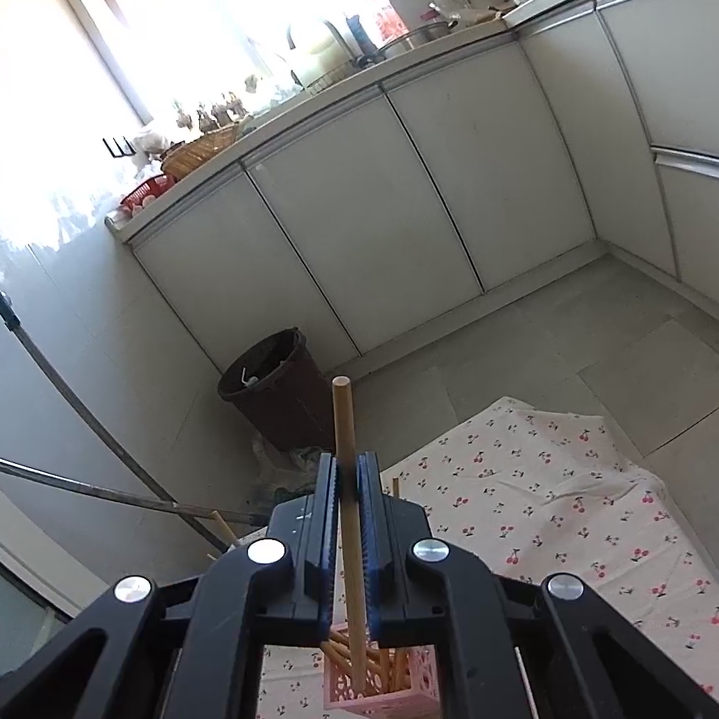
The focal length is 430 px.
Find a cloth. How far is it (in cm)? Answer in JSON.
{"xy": [536, 491], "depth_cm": 41.2}
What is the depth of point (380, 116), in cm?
93.3
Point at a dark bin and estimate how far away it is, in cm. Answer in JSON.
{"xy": [288, 402], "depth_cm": 99.8}
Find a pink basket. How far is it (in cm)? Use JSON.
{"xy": [420, 699], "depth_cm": 24.2}
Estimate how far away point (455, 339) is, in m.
1.240
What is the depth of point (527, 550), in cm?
36.3
